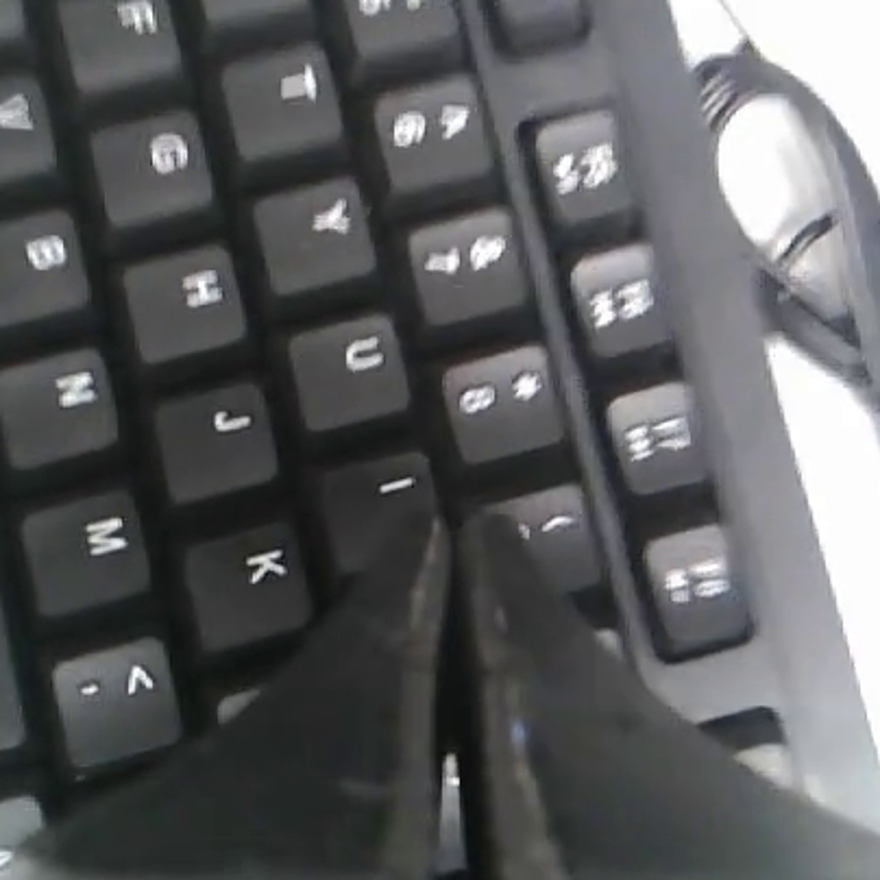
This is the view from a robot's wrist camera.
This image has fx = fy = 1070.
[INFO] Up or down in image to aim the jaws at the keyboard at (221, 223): up
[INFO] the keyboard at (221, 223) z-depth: 14.6 cm
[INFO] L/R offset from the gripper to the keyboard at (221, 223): left: 3.1 cm
